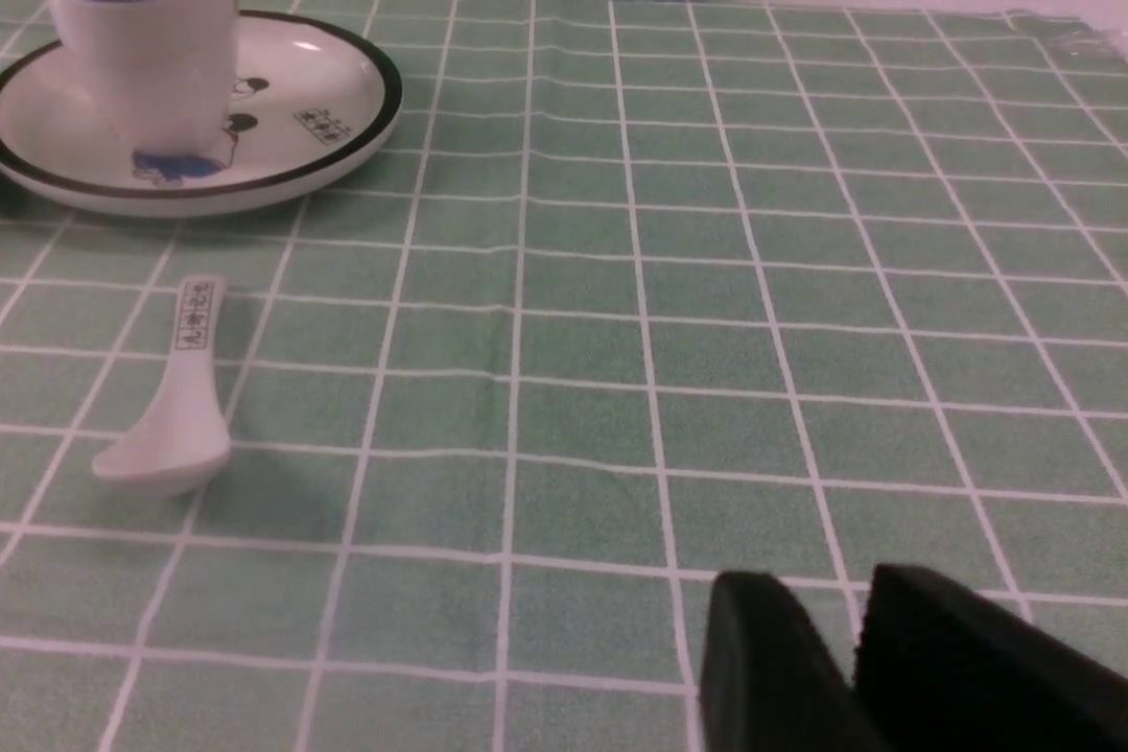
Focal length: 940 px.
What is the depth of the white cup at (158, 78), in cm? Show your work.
Actual span ~ 6.4 cm
Edges: (80, 78), (235, 78)
Span in the image = 235 - 80 = 155 px
Distance = focal length * actual span / span in the image = 940 * 6.4 / 155 = 38.8 cm
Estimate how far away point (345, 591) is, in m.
0.265
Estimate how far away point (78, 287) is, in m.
0.365
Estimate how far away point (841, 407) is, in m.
0.322
